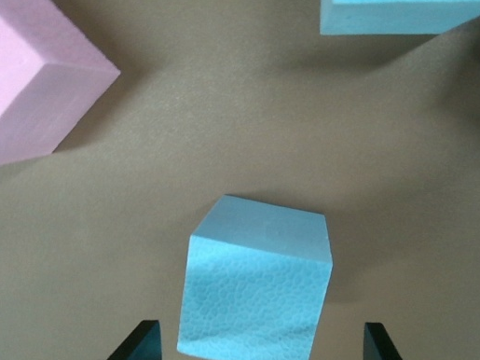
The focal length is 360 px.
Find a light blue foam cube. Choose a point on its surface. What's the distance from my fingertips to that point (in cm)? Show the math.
Where the fingertips would meet: at (261, 344), depth ≈ 16.4 cm
Light blue foam cube: at (256, 284), depth ≈ 15.1 cm
Forward = object depth - fingertip depth = 15.1 - 16.4 = -1.3 cm
Right of the fingertips ≈ -0.1 cm
Down from the fingertips ≈ -3.0 cm
Total distance = sqrt(forward^2 + right^2 + down^2) = sqrt((-1.3)^2 + (-0.1)^2 + (-3.0)^2) = 3.3 cm
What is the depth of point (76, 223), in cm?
21.2
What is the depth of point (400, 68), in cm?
18.1
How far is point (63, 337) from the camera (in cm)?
23.6
